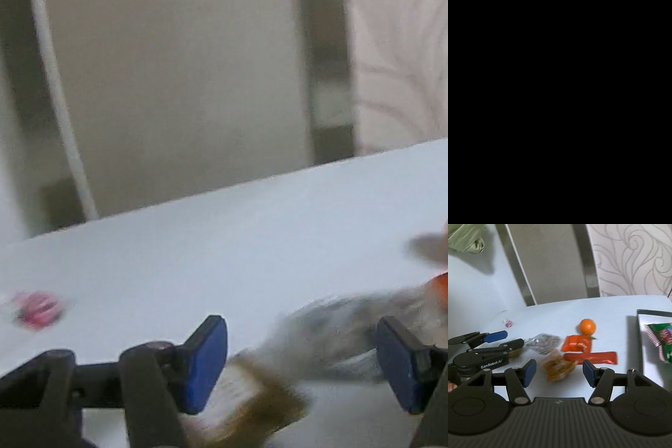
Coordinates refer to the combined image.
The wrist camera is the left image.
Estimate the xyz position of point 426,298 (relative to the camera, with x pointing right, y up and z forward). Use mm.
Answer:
(121, -46, 258)

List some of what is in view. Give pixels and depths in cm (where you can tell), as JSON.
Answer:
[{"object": "brown packet", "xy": [247, 405]}, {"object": "seed bag", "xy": [331, 332], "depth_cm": 22.1}]

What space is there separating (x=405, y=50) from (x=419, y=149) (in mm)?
177

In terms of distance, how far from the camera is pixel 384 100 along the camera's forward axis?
592mm

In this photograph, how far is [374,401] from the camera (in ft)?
0.697

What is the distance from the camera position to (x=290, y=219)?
0.389 m

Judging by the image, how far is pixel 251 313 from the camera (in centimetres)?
29.4

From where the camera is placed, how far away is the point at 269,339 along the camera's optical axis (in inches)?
10.63

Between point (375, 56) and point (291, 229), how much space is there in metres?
0.324

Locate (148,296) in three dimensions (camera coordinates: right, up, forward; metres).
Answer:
(-0.055, -0.052, 0.329)

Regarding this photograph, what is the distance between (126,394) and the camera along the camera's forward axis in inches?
3.34

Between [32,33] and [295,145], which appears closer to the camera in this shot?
[32,33]

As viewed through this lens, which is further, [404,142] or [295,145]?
[404,142]

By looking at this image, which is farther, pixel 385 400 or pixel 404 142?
pixel 404 142

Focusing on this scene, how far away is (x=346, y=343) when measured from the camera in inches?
8.48

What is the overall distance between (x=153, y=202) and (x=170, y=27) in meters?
0.202

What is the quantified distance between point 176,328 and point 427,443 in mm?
242

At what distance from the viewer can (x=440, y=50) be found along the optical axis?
1.863ft
